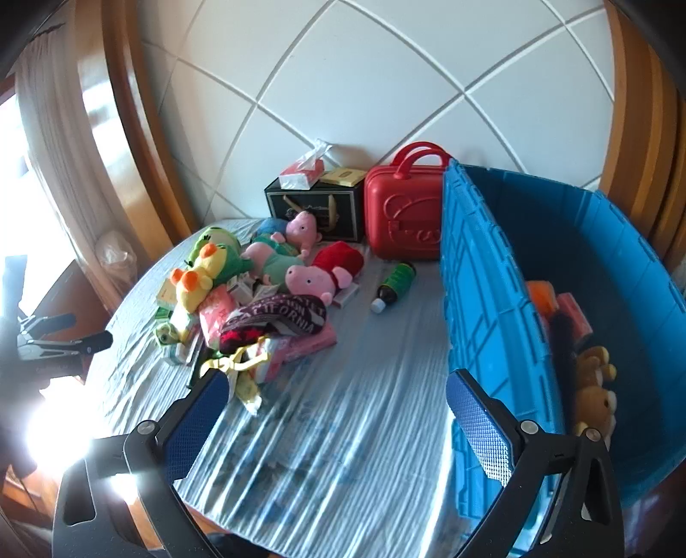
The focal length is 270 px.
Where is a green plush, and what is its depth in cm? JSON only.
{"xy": [277, 264], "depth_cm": 61.1}
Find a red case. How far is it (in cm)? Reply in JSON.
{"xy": [403, 192], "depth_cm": 53.9}
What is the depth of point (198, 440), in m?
0.076
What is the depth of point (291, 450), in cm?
39.4
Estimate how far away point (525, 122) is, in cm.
44.6
